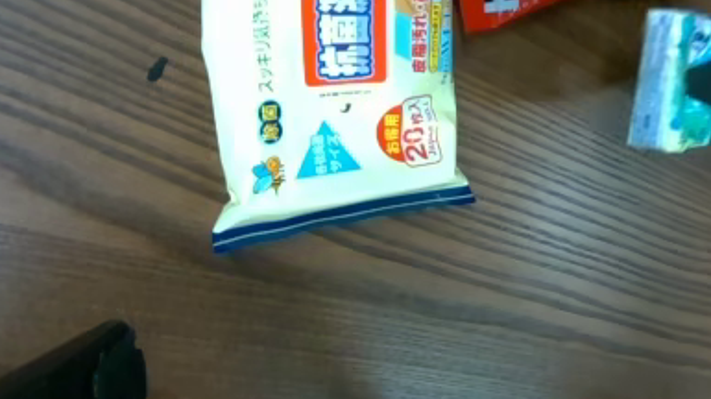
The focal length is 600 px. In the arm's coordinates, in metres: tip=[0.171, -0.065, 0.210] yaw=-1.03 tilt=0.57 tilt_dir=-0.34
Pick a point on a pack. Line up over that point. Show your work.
Pack: at (327, 39)
Where the gripper would land: (244, 169)
Error right in the picture ≈ 0.039 m
Error up in the picture ≈ 0.061 m
Picture right, in the arm's axes = (cos(yaw), sin(yaw)) = (cos(-1.03), sin(-1.03)) = (0.515, -0.857)
Picture up, in the arm's axes = (-sin(yaw), cos(yaw)) = (0.857, 0.515)
Move = error right × picture right + error up × picture up = 0.039 × (0.515, -0.857) + 0.061 × (0.857, 0.515) = (0.072, -0.002) m
Target = tip + move = (0.171, -0.065) + (0.072, -0.002) = (0.243, -0.067) m
Length of the move = √(0.072² + (-0.002)²) = 0.072 m
Lined up already (within 0.02 m)? 0.072 ≥ 0.02, so no
